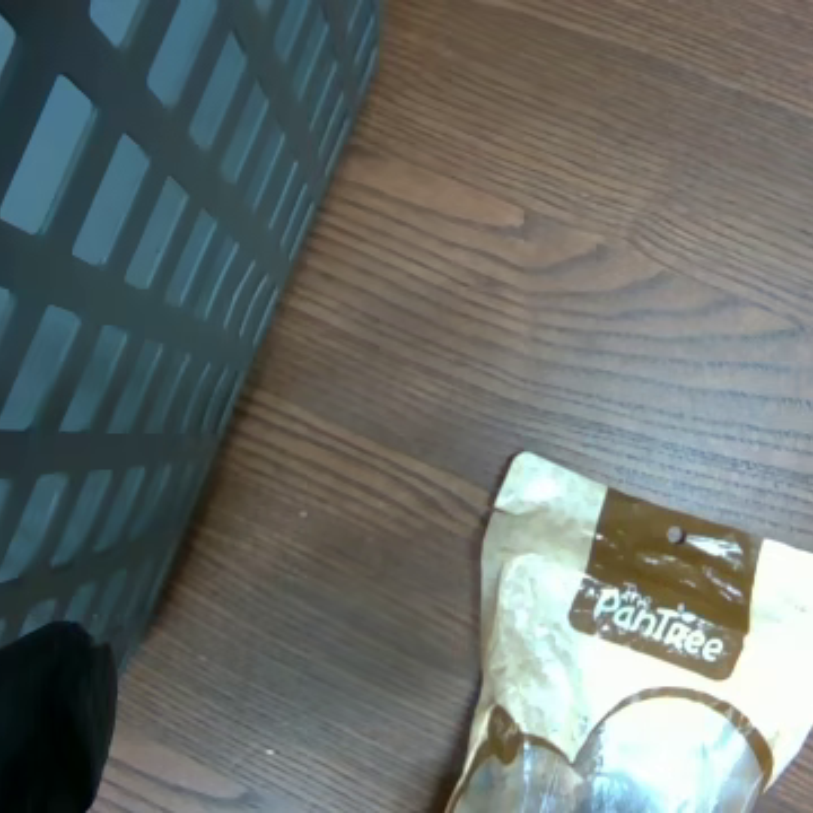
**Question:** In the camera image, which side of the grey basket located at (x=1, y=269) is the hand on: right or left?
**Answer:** right

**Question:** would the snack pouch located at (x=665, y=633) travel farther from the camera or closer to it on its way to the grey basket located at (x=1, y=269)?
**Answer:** closer

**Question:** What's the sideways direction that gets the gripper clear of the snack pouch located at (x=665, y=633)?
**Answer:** left

